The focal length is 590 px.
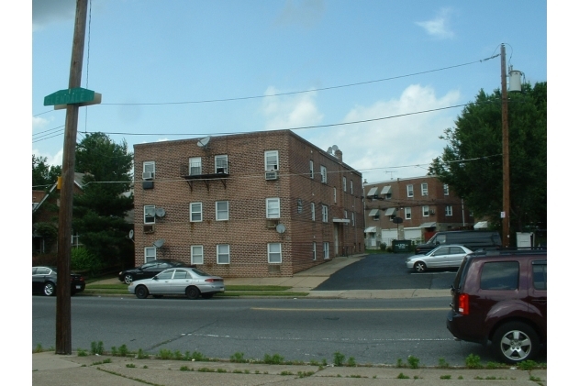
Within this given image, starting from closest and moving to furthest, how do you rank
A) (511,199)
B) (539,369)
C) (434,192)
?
(539,369) → (511,199) → (434,192)

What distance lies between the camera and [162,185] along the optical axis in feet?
122

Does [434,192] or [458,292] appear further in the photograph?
[434,192]

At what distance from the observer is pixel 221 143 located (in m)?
35.4

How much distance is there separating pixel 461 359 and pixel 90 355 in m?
7.03

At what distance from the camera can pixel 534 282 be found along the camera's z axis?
388 inches

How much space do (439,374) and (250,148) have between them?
26523mm

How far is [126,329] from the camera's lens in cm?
1586

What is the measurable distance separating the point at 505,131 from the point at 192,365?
19.3 m

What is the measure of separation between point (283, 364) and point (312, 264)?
27.2 metres

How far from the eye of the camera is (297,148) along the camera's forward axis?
3569 centimetres

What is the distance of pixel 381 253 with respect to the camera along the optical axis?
167ft

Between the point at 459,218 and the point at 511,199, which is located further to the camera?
the point at 459,218

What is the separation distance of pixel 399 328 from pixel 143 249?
2634 cm

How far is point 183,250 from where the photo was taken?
36375mm

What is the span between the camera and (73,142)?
1181 centimetres

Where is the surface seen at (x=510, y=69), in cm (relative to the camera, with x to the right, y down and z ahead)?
(994, -557, 2672)

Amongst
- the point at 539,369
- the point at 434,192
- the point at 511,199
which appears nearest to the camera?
the point at 539,369

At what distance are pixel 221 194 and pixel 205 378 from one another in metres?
26.7

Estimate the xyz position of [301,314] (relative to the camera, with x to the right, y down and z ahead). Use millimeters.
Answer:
(350, 3585, 17453)

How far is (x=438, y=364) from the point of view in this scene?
1023 centimetres

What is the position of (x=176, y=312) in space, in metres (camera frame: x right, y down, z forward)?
(-3.63, 3.84, 19.12)

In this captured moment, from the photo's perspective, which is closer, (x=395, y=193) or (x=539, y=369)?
(x=539, y=369)
